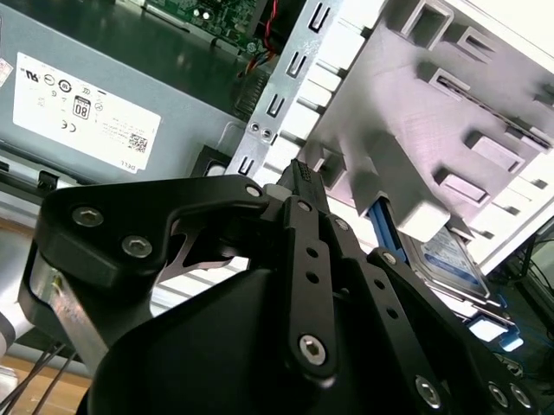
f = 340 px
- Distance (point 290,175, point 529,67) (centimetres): 29.2
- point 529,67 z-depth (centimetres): 30.7
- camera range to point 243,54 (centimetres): 30.8
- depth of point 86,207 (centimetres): 7.8
